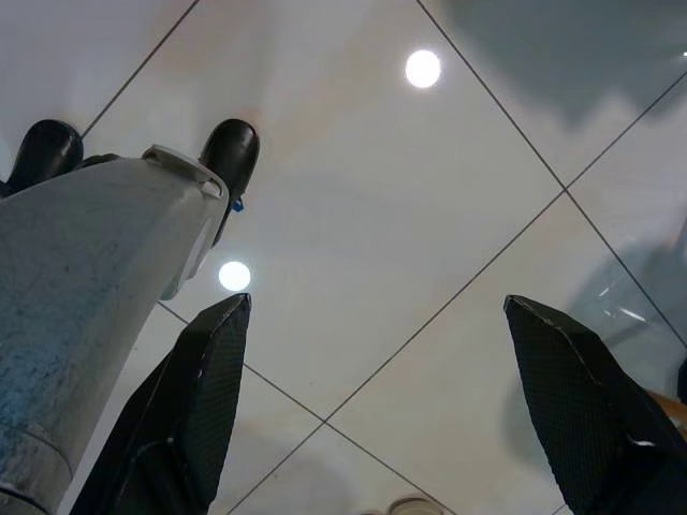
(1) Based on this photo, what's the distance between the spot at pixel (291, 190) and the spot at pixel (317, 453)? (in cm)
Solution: 47.0 cm
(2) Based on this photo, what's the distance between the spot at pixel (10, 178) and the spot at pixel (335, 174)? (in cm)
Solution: 41.8 cm
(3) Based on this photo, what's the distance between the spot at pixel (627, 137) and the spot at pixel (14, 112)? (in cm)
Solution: 88.6 cm
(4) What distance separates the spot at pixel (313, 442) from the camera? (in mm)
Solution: 770 mm
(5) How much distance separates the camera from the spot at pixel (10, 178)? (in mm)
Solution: 547 mm
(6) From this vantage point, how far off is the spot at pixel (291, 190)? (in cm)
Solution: 63.5 cm
